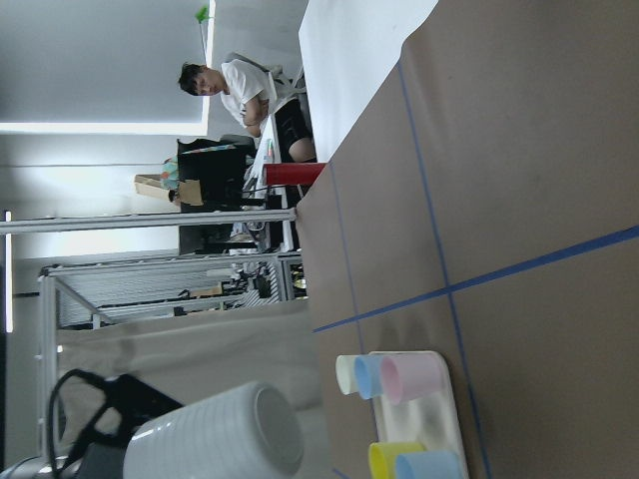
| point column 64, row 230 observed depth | 130.6 cm. |
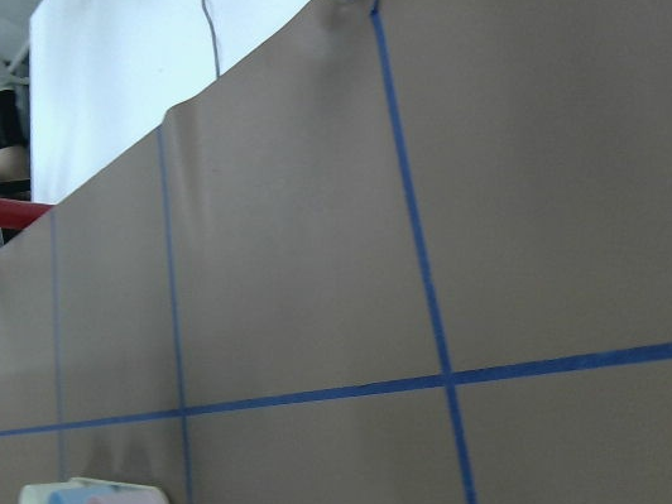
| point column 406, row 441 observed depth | 49.7 cm. |
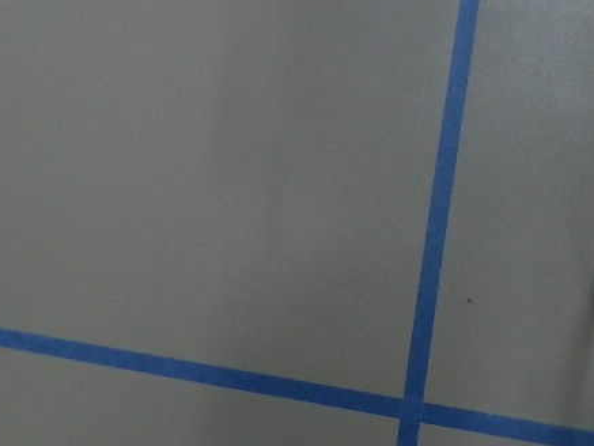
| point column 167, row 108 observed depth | 34.6 cm. |
